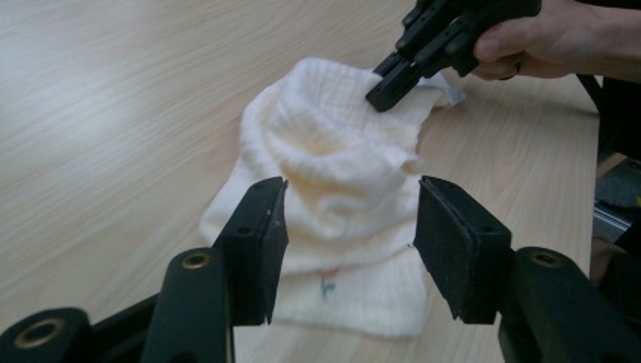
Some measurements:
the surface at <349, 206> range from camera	20.1 centimetres
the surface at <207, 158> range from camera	23.2 centimetres
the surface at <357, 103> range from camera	25.5 centimetres
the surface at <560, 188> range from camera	26.6 centimetres
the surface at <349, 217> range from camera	20.2 centimetres
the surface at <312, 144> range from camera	21.6 centimetres
